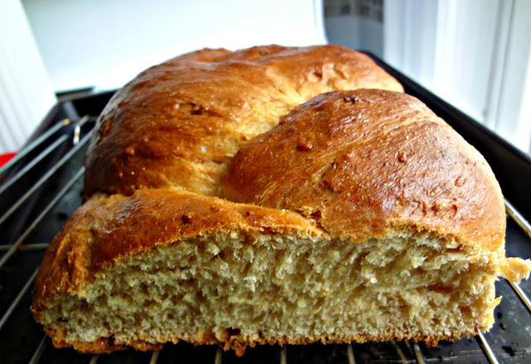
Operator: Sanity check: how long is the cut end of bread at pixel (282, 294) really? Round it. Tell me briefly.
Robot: I'd say 5 in.
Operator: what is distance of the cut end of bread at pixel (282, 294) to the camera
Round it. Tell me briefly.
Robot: It's about 7 in away.
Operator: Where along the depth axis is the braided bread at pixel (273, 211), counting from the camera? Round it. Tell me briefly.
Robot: Approximately 6 in.
